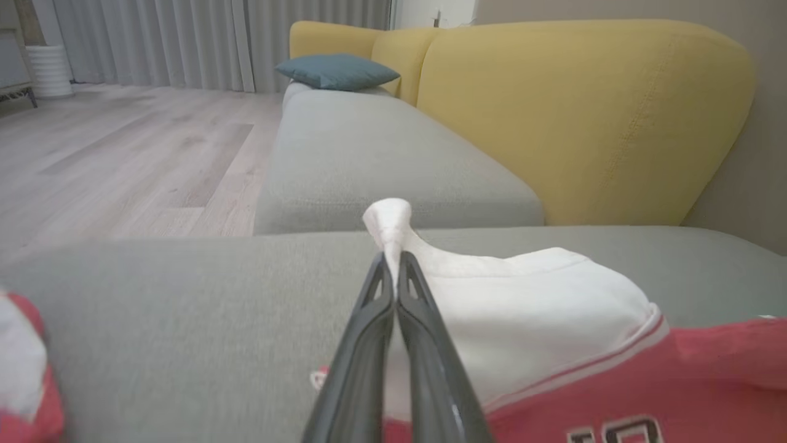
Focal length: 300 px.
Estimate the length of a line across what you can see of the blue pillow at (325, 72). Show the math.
Actual size: about 61.4 cm
Edge pixels: (279, 72), (396, 72)
Apparent size = 396 - 279 = 117 px
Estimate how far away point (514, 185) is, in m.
0.625
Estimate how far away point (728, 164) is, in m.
0.583
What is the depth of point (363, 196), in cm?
50.7
